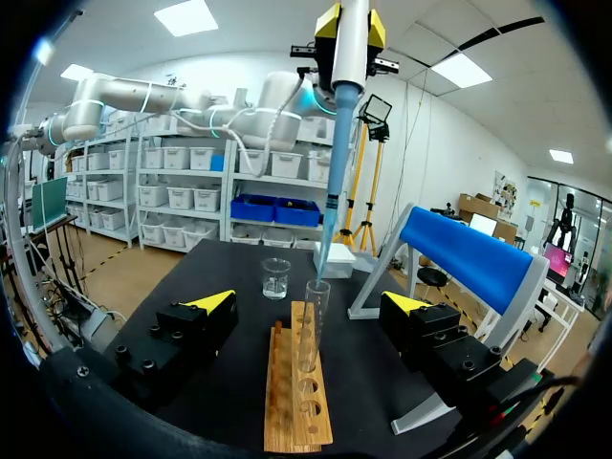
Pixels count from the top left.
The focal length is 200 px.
> What distance is there between the test tube near (x=312, y=330) and the spot at pixel (x=187, y=159), in m? Digits only.
2.20
> quick check: the spot at pixel (x=261, y=81) or the spot at pixel (x=478, y=242) closer to cam?
spot at pixel (x=478, y=242)
> Which of the spot at pixel (x=333, y=362) or the pipette near (x=337, y=143) is the shorter distance from the camera?
pipette near (x=337, y=143)
> Can you tell how far the test tube near (x=312, y=330) is from the camera, in m? Digits only.
0.18
> Camera-to-spot at pixel (x=170, y=154) range, in m? Digits only.
1.62
